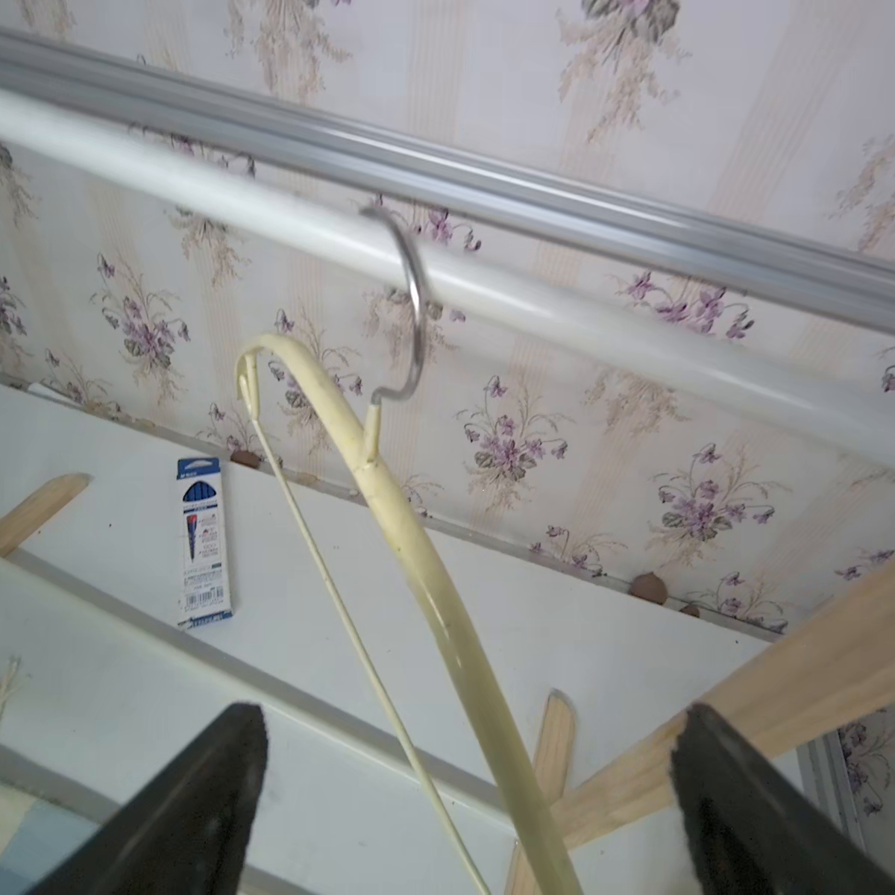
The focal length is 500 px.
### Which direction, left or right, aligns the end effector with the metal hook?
Left.

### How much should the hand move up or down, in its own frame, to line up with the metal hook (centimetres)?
6.6 centimeters up.

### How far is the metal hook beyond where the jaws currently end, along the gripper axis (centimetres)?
6.2 centimeters.

